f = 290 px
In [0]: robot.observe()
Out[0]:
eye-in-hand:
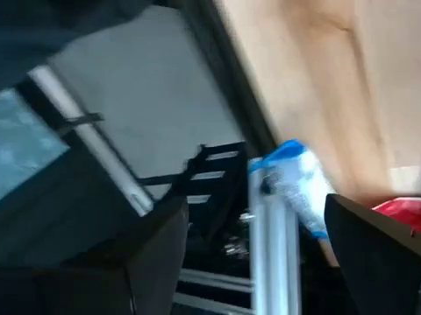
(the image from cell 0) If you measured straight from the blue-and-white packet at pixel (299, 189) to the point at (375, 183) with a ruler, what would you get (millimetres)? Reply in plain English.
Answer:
The segment joining the blue-and-white packet at pixel (299, 189) and the point at (375, 183) has a length of 39 mm.
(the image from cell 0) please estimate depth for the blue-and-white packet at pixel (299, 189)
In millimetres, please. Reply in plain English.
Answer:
The blue-and-white packet at pixel (299, 189) lies at roughly 149 mm from the camera.
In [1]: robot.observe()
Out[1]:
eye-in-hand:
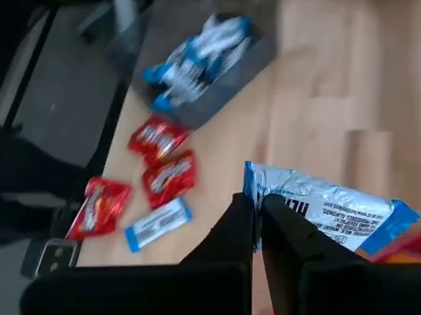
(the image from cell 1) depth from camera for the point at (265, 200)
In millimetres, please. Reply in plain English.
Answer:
The distance between the camera and the point at (265, 200) comes out to 97 mm.
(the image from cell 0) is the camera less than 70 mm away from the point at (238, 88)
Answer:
No.
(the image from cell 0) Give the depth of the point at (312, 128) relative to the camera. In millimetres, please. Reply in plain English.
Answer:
From where the picture was taken, the point at (312, 128) is about 138 mm away.
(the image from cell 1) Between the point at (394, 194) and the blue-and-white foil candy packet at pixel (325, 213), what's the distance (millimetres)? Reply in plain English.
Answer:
Between the point at (394, 194) and the blue-and-white foil candy packet at pixel (325, 213), the distance is 223 mm.
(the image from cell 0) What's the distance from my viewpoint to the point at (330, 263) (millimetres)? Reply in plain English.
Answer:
Relative to the camera, the point at (330, 263) sits at a depth of 192 mm.
